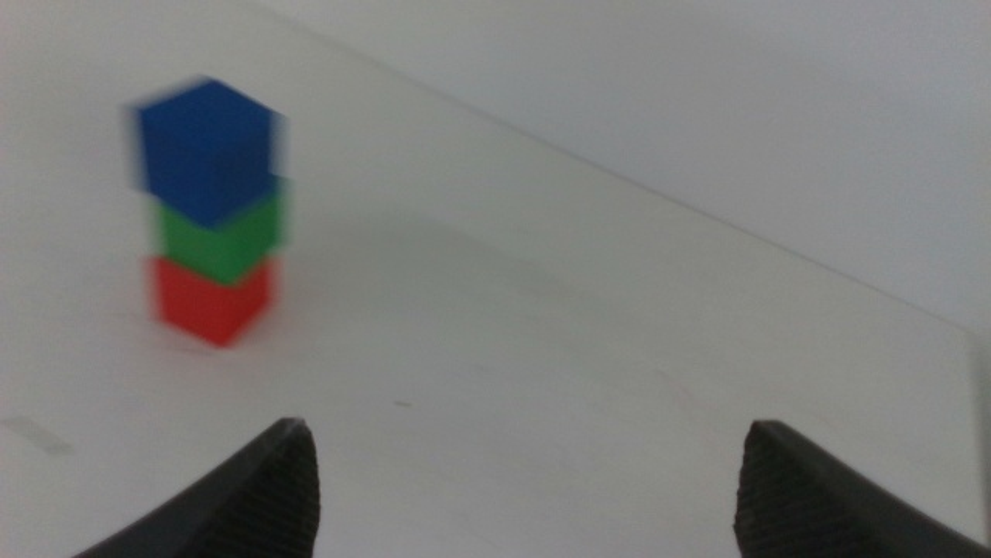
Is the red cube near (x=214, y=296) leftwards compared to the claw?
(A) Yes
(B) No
(A) Yes
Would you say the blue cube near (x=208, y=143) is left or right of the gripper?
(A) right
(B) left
(B) left
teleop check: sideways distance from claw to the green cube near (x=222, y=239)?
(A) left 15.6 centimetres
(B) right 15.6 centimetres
(A) left 15.6 centimetres
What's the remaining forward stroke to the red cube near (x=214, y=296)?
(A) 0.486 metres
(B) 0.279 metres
(B) 0.279 metres
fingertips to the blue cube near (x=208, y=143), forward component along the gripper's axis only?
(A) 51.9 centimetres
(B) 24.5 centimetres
(B) 24.5 centimetres
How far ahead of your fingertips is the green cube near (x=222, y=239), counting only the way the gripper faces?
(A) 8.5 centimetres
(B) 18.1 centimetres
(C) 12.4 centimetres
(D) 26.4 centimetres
(D) 26.4 centimetres
